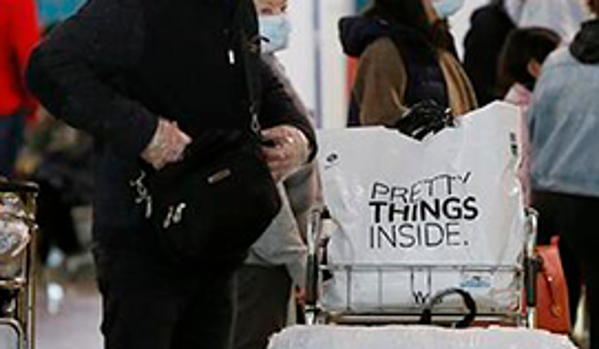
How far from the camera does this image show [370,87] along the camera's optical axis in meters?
11.8

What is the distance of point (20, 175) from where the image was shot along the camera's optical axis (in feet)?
78.6

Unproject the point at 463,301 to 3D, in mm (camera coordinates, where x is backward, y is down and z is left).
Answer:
(-9801, 298, -384)

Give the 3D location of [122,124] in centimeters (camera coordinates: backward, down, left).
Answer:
(-856, -10, 36)

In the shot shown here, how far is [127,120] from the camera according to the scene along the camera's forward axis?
8556 millimetres

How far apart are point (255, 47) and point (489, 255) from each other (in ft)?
3.18

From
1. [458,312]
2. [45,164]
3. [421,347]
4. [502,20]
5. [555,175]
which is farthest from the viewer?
[45,164]

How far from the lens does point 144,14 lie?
28.8 feet

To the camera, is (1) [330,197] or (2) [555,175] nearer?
(1) [330,197]

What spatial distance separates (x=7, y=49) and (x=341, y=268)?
1204 centimetres

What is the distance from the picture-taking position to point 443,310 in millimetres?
9878

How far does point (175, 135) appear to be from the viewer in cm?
862

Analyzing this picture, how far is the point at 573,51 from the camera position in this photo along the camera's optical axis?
521 inches

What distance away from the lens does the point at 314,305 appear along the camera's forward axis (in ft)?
32.3

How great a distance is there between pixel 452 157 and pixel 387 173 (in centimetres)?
16

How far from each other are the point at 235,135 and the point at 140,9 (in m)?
0.33

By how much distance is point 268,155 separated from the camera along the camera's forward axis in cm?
925

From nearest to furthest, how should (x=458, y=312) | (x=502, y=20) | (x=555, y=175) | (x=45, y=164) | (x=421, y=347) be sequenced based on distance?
1. (x=421, y=347)
2. (x=458, y=312)
3. (x=555, y=175)
4. (x=502, y=20)
5. (x=45, y=164)

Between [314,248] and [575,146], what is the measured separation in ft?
10.7

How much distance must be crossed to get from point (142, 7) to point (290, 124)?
0.82m

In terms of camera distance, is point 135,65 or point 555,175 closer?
point 135,65

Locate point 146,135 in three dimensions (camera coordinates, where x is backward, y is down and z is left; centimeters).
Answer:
(-855, -8, 31)
